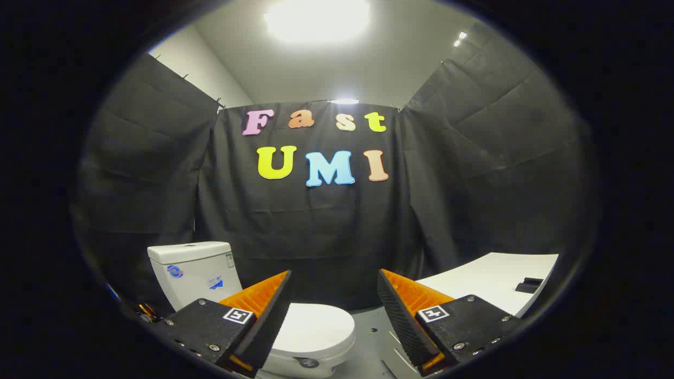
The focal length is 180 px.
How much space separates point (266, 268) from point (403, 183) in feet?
3.969

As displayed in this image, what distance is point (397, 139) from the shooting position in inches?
56.57

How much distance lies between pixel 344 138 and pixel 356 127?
0.183 m

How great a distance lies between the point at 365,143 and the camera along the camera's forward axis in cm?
142.0

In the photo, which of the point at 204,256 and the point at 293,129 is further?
the point at 293,129

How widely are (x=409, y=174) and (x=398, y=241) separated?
0.577m

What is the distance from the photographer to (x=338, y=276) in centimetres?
107.6

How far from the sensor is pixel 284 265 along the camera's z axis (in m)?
1.037

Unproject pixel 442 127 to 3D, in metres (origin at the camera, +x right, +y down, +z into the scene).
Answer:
(0.733, -0.509, 1.017)

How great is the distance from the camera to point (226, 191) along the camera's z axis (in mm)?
1115

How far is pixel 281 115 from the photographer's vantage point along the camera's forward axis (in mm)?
1415

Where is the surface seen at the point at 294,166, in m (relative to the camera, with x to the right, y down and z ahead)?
(-0.313, -0.198, 1.268)

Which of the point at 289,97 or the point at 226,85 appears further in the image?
the point at 289,97

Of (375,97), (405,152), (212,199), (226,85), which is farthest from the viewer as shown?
(375,97)

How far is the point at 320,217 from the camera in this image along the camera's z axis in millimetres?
1172

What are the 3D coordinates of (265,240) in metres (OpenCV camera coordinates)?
(-0.479, 0.387, 1.069)

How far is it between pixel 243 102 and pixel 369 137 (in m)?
2.285

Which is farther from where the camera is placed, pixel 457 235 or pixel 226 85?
pixel 226 85

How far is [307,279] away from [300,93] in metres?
2.939

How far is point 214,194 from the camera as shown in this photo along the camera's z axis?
3.566ft

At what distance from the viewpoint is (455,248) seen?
803 mm

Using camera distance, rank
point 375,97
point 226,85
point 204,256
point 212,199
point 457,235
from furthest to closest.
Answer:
point 375,97
point 226,85
point 212,199
point 457,235
point 204,256

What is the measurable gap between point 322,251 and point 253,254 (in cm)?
47.7
